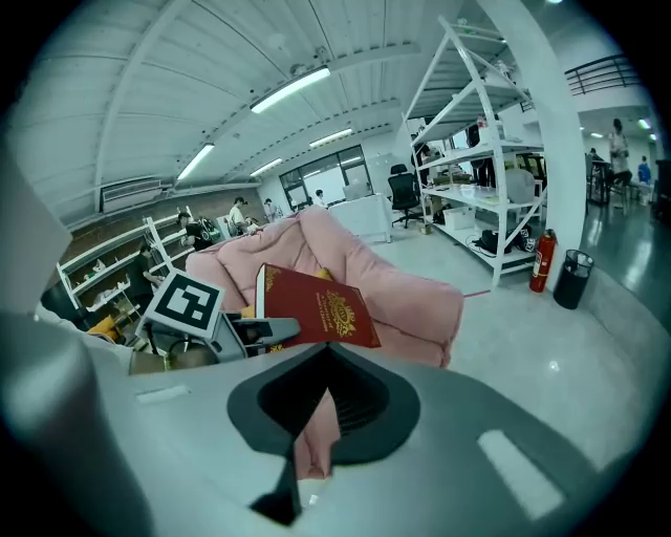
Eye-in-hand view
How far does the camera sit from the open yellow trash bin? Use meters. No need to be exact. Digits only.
not in view
Tell me the distance from the viewpoint to the book. Use meters. No need to be exact. Digits only.
0.3
Give me the depth of the seat seen at (409, 295). Use meters. No need to be exact. Digits only.
0.4
